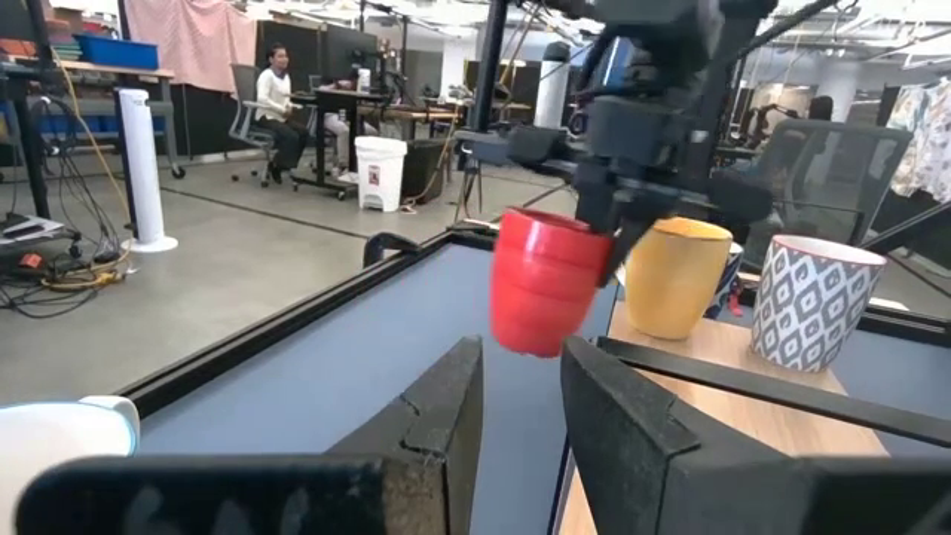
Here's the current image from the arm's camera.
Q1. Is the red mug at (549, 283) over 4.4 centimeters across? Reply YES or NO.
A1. YES

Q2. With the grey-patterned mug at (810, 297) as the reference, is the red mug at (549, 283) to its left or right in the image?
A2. Left

